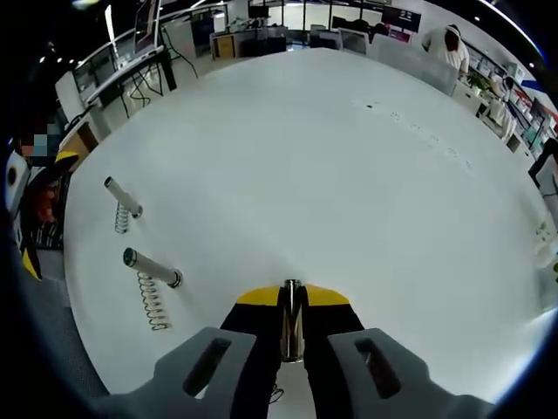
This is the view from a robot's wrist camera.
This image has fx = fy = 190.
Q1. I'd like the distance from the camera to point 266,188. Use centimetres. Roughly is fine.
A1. 18

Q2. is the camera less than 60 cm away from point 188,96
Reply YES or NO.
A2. YES

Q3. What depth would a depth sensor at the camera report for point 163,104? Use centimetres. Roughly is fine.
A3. 34

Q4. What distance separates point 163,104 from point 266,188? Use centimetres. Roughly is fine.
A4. 41

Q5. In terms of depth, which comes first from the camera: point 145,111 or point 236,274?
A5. point 236,274

